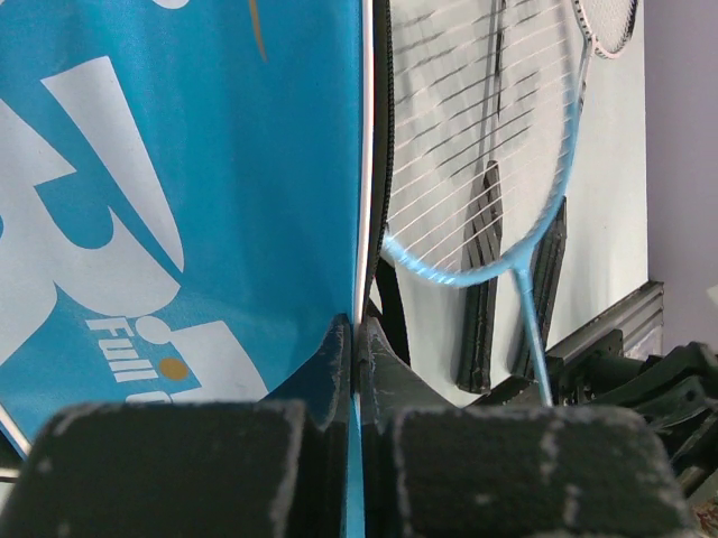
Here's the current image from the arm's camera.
Operator: Does the surface at (435, 33) appear deeper in the image than the surface at (227, 296)?
Robot: Yes.
Operator: Give the 3D distance separating the surface at (579, 265) and the surface at (435, 33). Measure in centimeters.
Robot: 34.6 cm.
Operator: Find the depth of the surface at (608, 157). Measure in centimeters.
Robot: 58.8 cm.
Operator: Quick one: depth of the surface at (422, 44)? Measure in centimeters.
Robot: 34.5 cm.
Operator: Estimate the camera's range to the surface at (301, 229). Measure in centimeters.
Robot: 15.2 cm.
